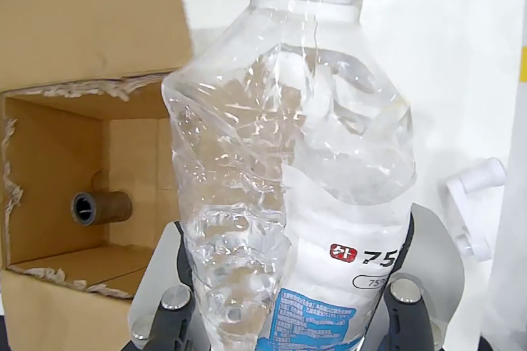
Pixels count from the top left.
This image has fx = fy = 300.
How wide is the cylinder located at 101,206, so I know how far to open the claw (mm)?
49 mm

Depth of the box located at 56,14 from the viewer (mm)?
266 mm

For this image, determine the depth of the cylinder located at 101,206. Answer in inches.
17.1 in

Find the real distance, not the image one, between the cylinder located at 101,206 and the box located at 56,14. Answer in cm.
24.9 cm

